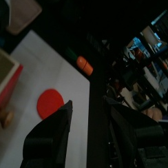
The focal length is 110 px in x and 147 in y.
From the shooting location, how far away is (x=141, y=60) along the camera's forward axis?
0.643 m

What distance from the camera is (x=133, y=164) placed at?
0.078 meters

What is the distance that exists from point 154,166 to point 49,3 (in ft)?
1.874

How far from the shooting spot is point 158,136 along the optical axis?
2.78 inches

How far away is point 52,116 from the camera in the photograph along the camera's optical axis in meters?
0.099

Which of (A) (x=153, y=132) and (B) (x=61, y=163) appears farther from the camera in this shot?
(B) (x=61, y=163)

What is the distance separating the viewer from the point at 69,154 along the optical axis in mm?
259

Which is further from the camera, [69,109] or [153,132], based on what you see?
[69,109]

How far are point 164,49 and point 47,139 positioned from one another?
68.5 cm

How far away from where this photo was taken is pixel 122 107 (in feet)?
0.347

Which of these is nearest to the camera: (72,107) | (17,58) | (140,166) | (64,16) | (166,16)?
(140,166)

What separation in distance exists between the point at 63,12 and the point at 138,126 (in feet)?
1.768

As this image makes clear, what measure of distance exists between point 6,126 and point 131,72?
62.3 cm

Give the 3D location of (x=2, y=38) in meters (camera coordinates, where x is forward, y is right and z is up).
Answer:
(0.279, -0.211, 0.087)

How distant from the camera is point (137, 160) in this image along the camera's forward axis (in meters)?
0.071

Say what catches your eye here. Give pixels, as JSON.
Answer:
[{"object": "red dough", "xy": [50, 104]}, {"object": "white board", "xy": [46, 67]}]

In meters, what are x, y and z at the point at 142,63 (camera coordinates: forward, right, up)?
(0.638, 0.349, 0.094)

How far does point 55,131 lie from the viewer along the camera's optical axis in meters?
0.077
